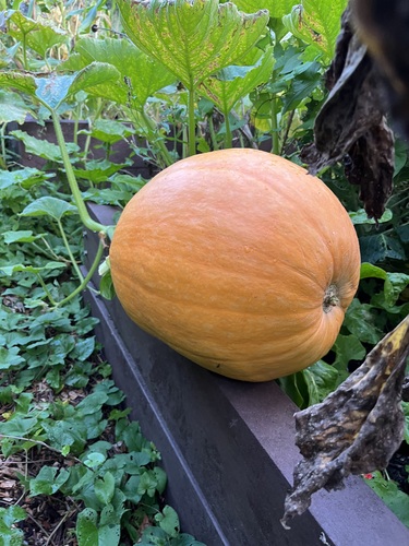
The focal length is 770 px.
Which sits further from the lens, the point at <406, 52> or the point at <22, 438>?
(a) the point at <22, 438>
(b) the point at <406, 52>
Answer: a
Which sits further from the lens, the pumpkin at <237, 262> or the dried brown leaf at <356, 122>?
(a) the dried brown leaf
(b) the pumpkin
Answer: b
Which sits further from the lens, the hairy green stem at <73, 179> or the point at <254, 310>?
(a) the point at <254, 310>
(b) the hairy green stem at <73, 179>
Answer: b
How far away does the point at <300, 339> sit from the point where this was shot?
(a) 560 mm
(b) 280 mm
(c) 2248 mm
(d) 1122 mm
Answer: d
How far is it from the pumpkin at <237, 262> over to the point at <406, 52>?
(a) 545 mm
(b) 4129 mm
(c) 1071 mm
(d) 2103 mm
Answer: a
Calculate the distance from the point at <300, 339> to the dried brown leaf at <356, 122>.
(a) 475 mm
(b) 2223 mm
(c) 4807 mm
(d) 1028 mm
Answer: a
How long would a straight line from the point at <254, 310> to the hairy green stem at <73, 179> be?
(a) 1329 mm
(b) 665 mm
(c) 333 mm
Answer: b
